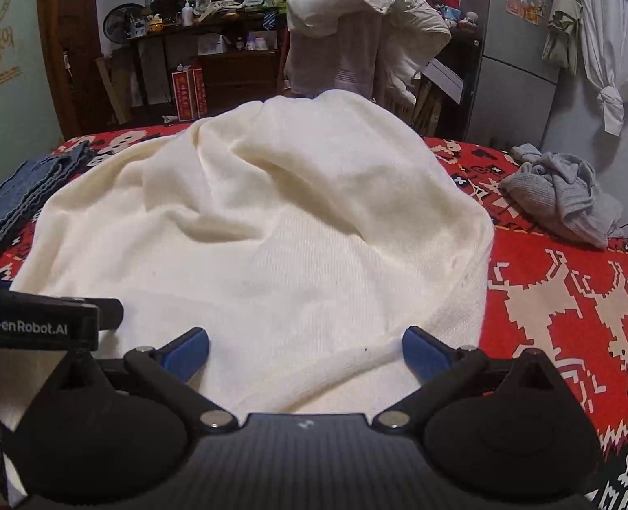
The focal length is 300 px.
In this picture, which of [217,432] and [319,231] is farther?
[319,231]

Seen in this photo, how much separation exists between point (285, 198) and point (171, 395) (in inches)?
6.74

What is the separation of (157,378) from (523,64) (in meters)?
1.97

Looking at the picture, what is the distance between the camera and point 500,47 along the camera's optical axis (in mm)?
1109

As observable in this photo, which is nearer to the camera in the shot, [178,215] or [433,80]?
[178,215]

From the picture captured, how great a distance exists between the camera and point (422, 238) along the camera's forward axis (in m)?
0.19

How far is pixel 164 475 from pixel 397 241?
18.4cm

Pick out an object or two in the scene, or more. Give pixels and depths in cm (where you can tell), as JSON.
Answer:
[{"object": "white knotted cloth", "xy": [610, 71]}, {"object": "stand", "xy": [358, 43]}, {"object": "crumpled grey garment", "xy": [561, 202], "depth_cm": 23.1}]

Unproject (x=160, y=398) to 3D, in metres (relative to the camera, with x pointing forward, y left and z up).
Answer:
(0.060, 0.037, -0.034)

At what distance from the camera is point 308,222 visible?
20.5cm

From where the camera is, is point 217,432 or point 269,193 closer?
point 217,432

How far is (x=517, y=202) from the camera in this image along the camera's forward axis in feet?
0.94

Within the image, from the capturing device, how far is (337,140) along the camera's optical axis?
0.711 feet

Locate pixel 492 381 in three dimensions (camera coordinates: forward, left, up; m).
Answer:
(0.073, -0.053, -0.038)

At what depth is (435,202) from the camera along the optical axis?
0.19m

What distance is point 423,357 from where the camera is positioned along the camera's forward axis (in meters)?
0.11

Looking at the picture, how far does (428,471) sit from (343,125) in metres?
0.24

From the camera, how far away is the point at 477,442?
4.1 cm
